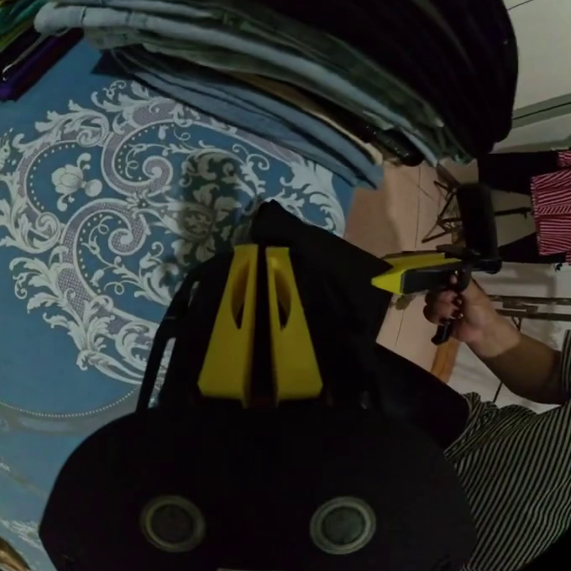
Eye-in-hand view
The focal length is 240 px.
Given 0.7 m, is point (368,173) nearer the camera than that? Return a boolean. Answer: True
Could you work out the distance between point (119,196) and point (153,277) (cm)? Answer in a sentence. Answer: Between point (119,196) and point (153,277), the distance is 9.4 cm.
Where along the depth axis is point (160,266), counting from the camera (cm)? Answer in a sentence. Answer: Relative to the camera, point (160,266) sits at a depth of 21.9 cm.
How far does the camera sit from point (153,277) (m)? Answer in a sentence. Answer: In this image, the depth of point (153,277) is roughly 0.216 m.
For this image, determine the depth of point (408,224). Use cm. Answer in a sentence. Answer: Point (408,224) has a depth from the camera of 139.2 cm.
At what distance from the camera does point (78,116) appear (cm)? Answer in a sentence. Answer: Measured from the camera, point (78,116) is 15.2 cm away.
